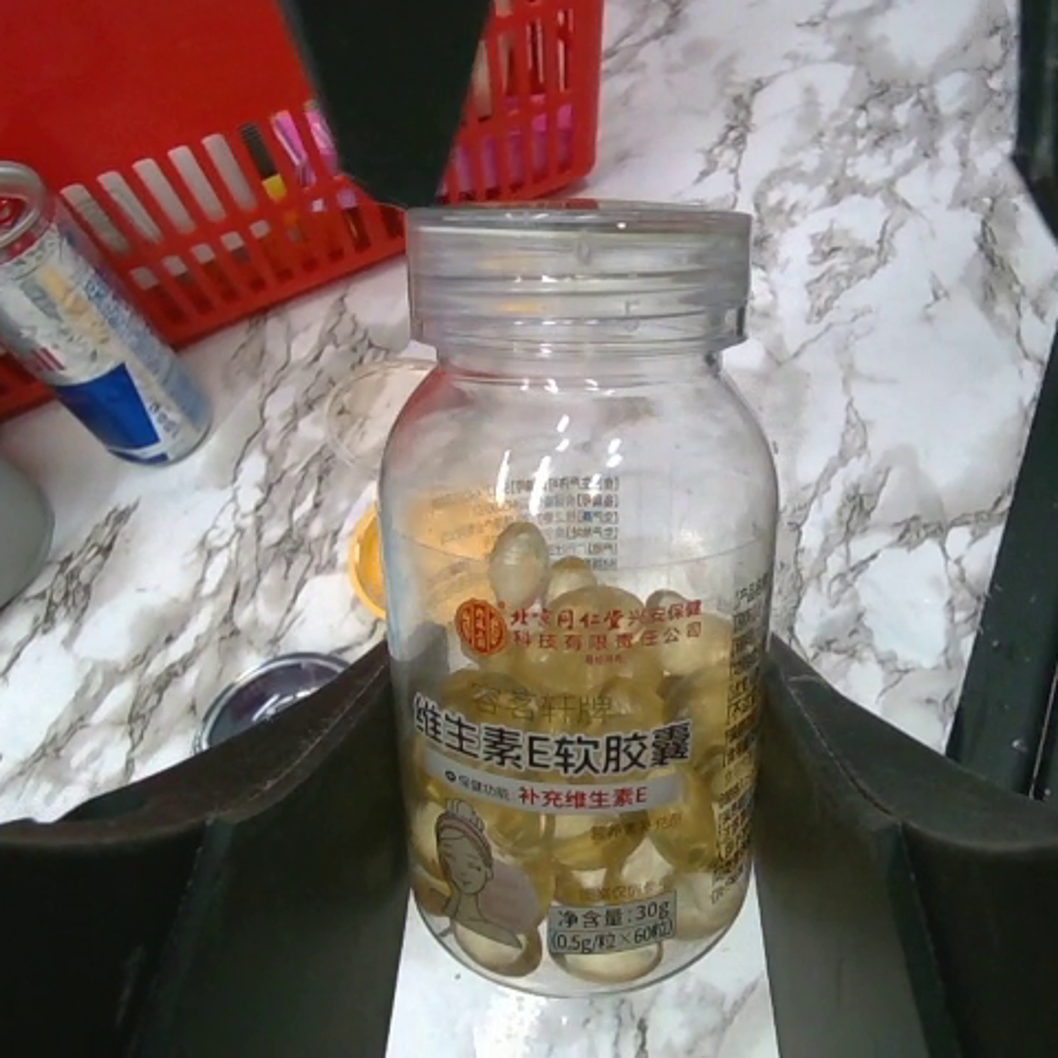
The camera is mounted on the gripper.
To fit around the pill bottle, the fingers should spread 4 centimetres.
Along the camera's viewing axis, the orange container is 35 centimetres out.
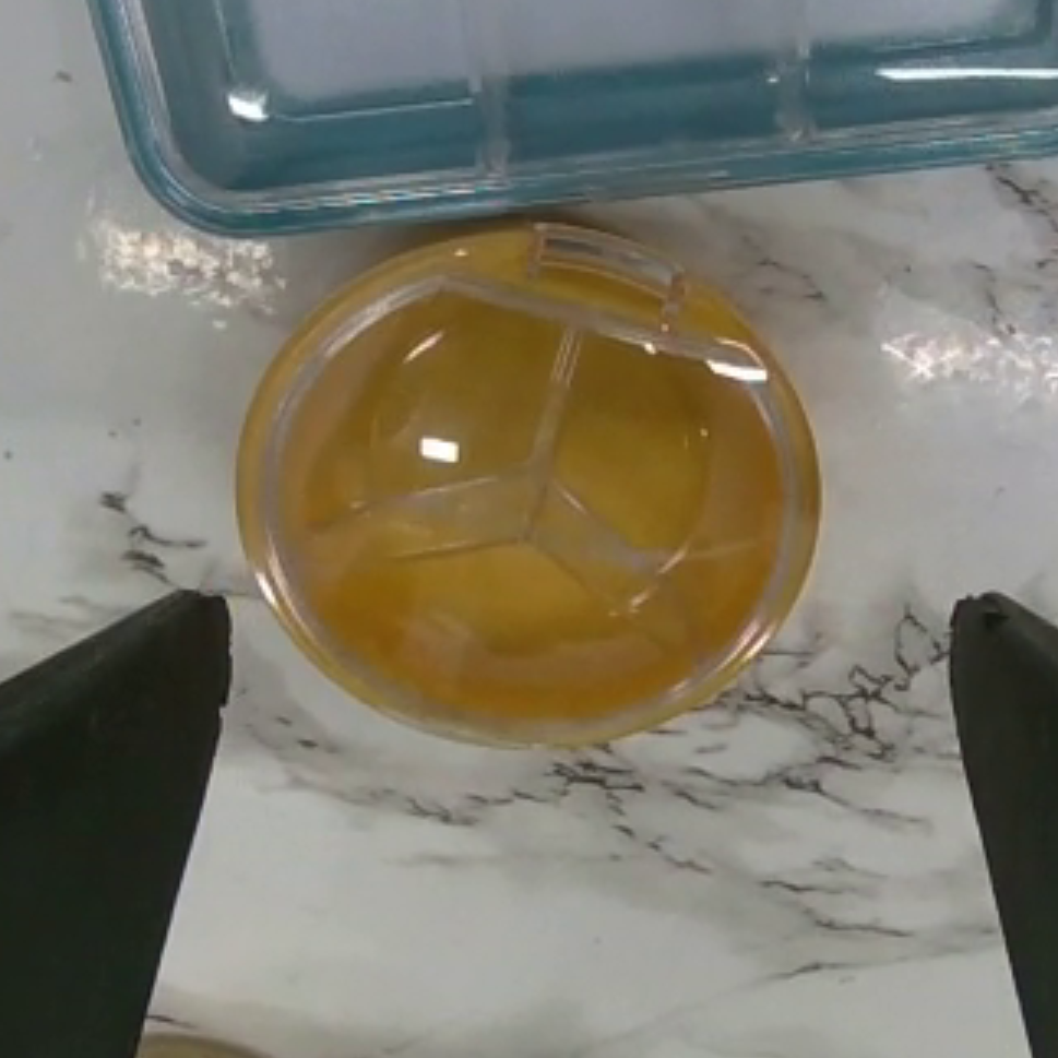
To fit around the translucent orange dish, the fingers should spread 7 centimetres.
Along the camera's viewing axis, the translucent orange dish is 17 centimetres out.
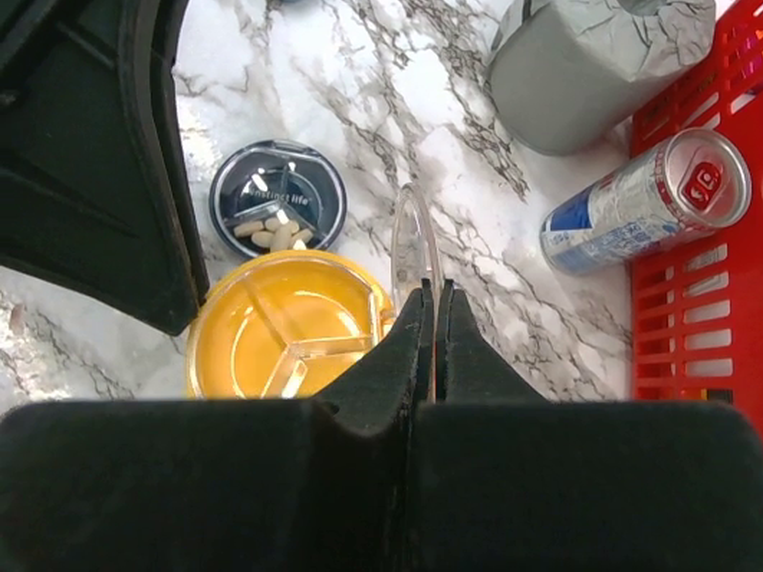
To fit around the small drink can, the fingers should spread 5 centimetres.
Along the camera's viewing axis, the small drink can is 27 centimetres out.
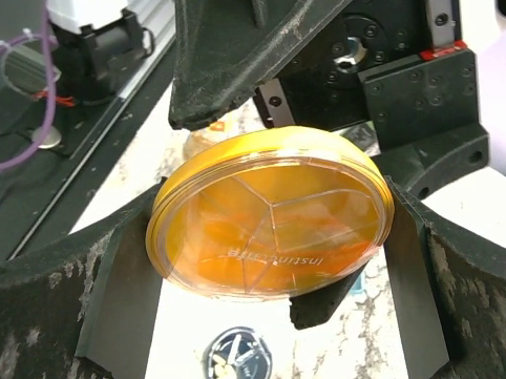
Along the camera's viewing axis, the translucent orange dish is 11 centimetres out.
